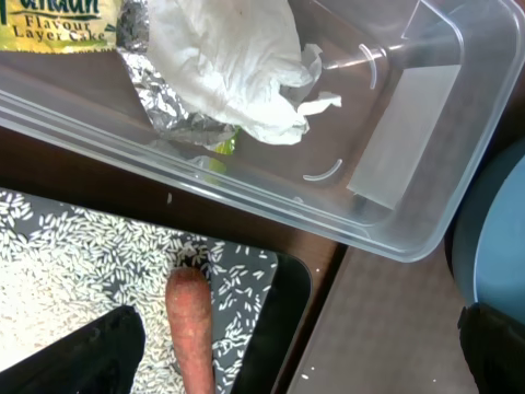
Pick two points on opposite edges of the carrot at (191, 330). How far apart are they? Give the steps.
True size ≈ 2.4 cm
Endpoints: (171, 332), (211, 330)
Size in pixels = √((211 - 171)² + (332 - 330)²) = 40 px
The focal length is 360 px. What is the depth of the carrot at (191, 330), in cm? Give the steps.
Distance = focal length × true size / size in pixels = 360 × 2.4 / 40 = 21.6 cm
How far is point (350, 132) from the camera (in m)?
0.26
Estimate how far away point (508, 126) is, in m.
0.30
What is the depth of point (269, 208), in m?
0.14
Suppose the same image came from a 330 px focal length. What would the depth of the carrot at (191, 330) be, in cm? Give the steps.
Distance = focal length × true size / size in pixels = 330 × 2.4 / 40 = 19.8 cm
